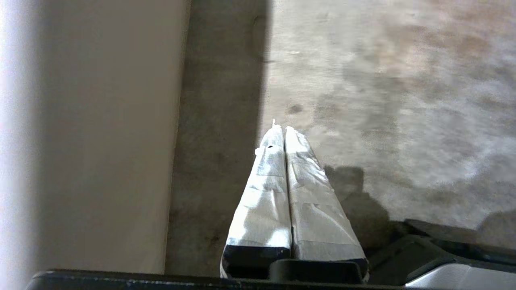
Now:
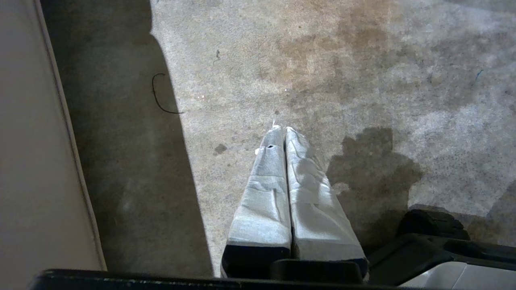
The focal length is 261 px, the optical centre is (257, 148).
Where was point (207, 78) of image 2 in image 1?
[305, 36]
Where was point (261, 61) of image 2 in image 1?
[363, 36]
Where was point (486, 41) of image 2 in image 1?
out of view
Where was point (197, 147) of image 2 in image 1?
[273, 100]
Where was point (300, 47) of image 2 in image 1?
[405, 35]
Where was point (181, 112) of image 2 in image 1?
[269, 61]
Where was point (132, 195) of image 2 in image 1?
[194, 128]
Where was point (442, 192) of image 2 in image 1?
[492, 217]
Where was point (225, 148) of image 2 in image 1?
[301, 109]
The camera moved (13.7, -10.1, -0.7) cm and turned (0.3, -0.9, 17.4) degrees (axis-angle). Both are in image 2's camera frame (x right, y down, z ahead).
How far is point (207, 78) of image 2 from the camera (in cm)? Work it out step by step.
Same point in image 1: (305, 36)
Lens distortion: small
Without the rotation = (305, 36) rotated by (-0.3, 0.9, -17.4) degrees = (274, 28)
Parallax in x = 274 - 207 = 67 px
Pixels from centre = 274 - 257 = 17 px
Depth = (focal length * move right - pixels from centre * move ahead) / parallax = (261 * 13.7 - 17 * (-0.7)) / 67 = (3575.7 - (-11.9)) / 67 = 3587.6 / 67 = 53.5 cm
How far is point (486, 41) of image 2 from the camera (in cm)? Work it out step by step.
Same point in image 1: out of view, so can't triangulate
Depth by eye: about 51.3 cm
